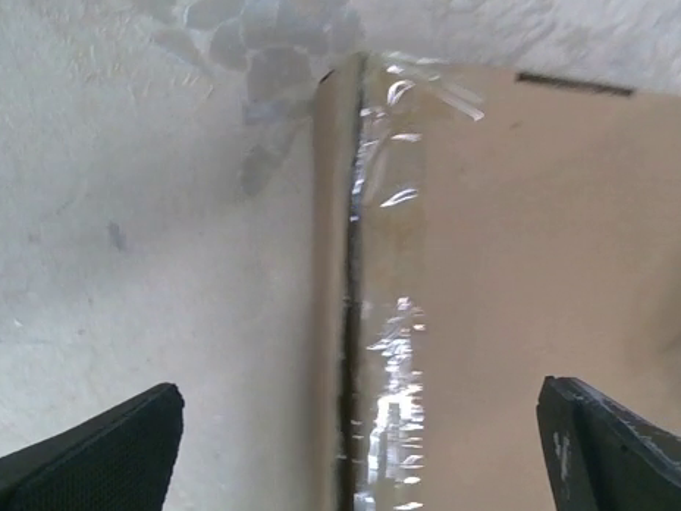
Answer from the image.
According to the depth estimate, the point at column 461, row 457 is 9.3 inches from the camera.
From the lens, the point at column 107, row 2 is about 9.8 inches away.
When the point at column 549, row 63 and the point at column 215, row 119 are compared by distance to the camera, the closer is the point at column 215, row 119.
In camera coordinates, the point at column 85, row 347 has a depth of 9.9 inches.
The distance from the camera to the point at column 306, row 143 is 10.9 inches.
